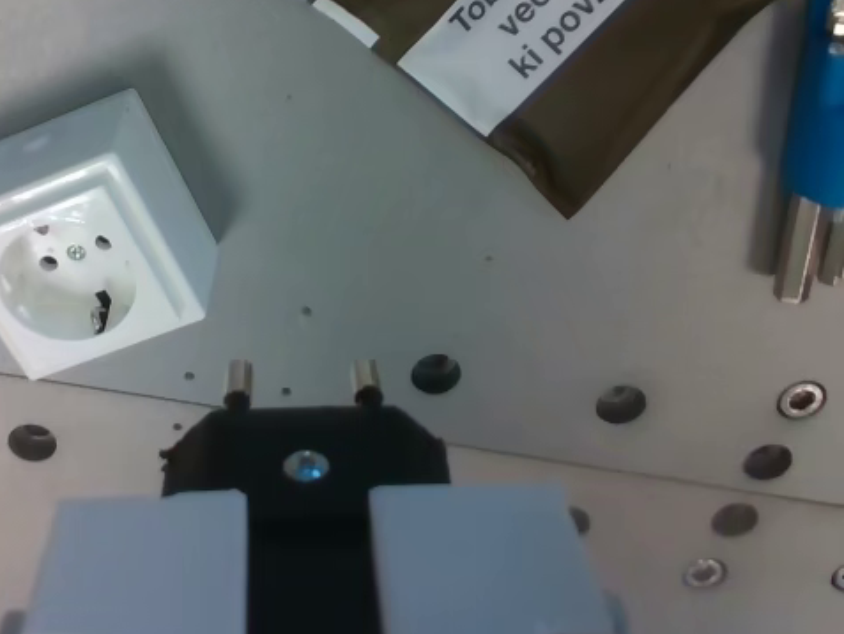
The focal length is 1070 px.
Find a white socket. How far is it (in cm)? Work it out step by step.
Pixel: (71, 227)
Edges: (30, 129), (116, 348)
Size in pixels = √((116 − 30)² + (348 − 129)²) = 235 px
Physical size ≈ 7.6 cm
Depth = focal length × physical size / size in pixels = 1070 × 7.6 / 235 = 34.6 cm
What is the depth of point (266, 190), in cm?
35.9
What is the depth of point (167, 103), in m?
0.345
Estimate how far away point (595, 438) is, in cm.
41.1
